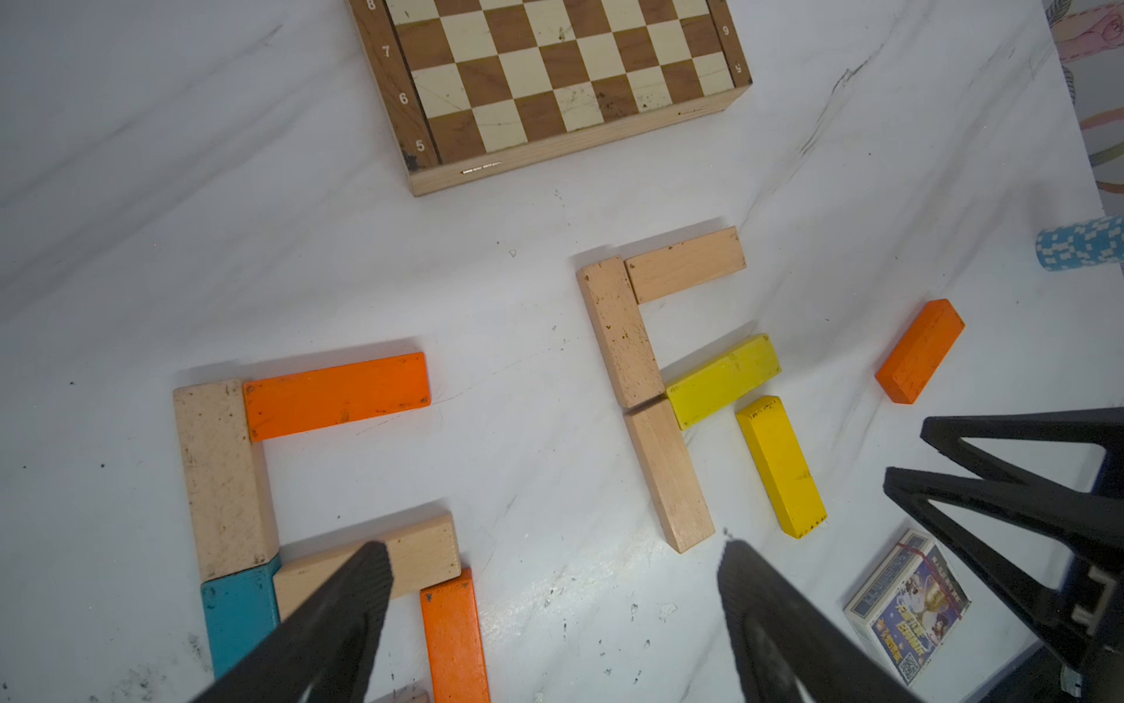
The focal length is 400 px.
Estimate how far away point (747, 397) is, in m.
0.289
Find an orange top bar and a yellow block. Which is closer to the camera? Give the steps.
Orange top bar: at (451, 618), depth ~ 21.7 cm
Yellow block: at (767, 428), depth ~ 27.6 cm
Depths: 21.7 < 27.6
Answer: orange top bar
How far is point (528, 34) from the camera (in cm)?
23.5
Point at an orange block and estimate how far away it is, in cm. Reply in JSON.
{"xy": [294, 403], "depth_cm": 20.6}
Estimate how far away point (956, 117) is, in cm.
36.3
